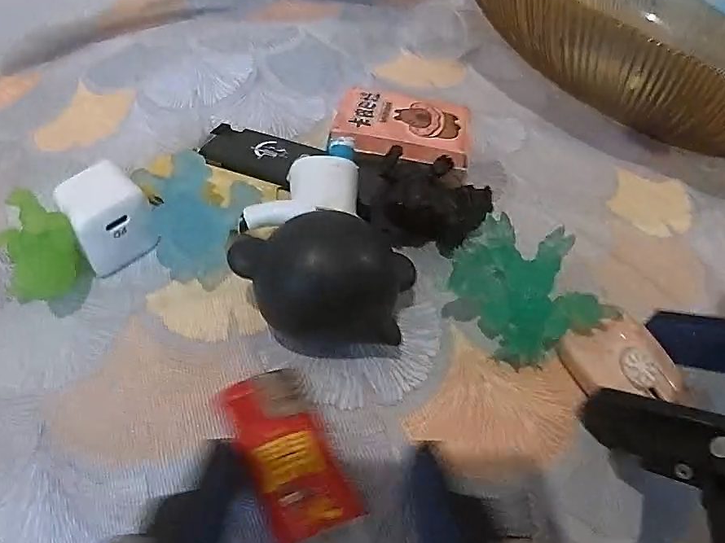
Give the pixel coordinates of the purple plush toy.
no purple plush toy in view
narrower than 5 cm, the red lighter? True or false?
true
Find the black round toy. Give the pixel, then the depth in cm.
(325, 279), 13 cm
